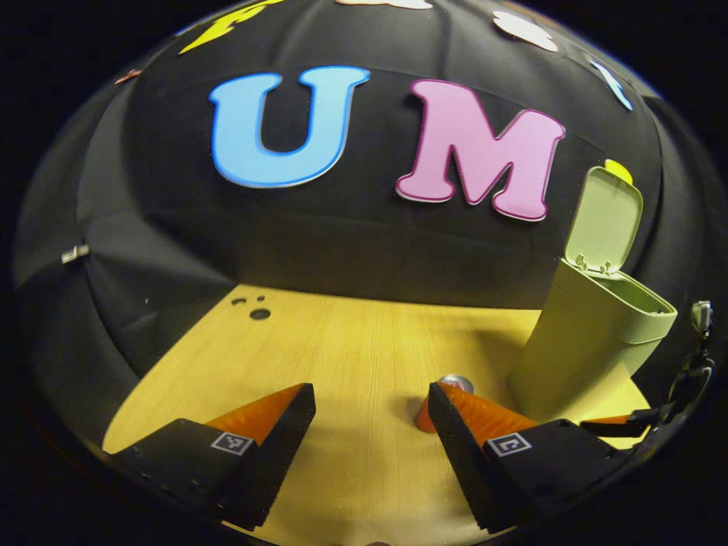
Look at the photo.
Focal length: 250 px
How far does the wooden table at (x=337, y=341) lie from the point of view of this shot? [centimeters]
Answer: Looks like 49.7 cm.
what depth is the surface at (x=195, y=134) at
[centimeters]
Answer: Roughly 36.2 cm.
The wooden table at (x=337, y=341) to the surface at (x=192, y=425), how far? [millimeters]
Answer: approx 442 mm
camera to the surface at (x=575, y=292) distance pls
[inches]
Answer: Roughly 9.4 in.
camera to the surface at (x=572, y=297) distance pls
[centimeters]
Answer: 24.6 cm from the camera.
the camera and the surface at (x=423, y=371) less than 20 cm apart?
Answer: No.
